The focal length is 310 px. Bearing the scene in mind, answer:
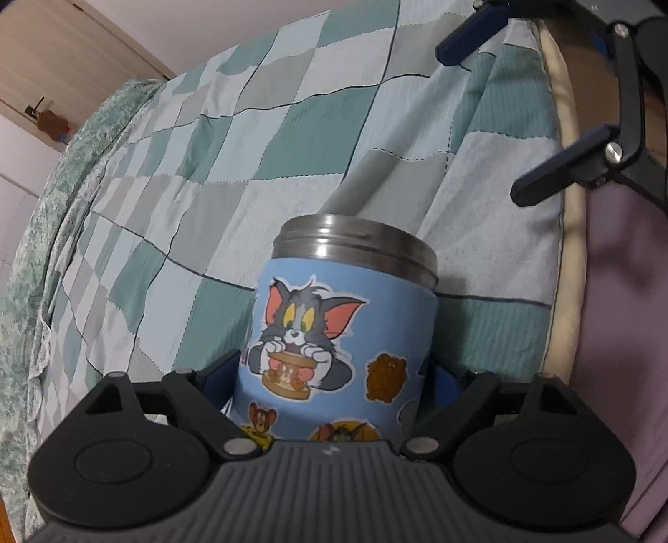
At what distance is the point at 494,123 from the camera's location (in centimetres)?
15.3

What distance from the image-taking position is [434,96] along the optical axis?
0.620 feet

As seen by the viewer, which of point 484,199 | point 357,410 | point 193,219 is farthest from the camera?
point 193,219

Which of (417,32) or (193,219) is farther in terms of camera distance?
(193,219)

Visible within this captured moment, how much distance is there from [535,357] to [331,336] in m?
0.095

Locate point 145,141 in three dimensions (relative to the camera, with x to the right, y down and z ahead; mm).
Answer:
(-399, -289, 528)

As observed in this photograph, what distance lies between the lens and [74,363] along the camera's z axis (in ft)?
1.248

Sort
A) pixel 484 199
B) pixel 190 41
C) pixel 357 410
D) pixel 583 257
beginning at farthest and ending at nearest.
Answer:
1. pixel 190 41
2. pixel 484 199
3. pixel 583 257
4. pixel 357 410

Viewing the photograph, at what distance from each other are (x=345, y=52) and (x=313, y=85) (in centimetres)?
5.5

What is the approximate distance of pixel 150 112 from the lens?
59.7cm

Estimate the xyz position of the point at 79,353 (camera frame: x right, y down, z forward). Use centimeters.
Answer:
(-41.9, 12.3, 37.7)

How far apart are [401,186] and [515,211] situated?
7.5 cm

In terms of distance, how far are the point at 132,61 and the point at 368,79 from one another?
2210mm

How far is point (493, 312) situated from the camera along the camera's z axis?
133 millimetres

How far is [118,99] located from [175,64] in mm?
1399

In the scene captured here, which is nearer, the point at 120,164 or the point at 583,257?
the point at 583,257

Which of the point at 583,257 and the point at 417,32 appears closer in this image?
the point at 583,257

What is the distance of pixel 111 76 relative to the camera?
4.298 feet

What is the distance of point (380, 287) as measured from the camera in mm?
97

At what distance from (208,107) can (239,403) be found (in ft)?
1.415

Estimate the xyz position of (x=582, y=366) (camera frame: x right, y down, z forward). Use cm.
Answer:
(11.4, 4.0, 10.6)

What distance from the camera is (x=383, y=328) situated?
95 millimetres

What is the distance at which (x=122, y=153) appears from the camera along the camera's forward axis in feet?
2.004
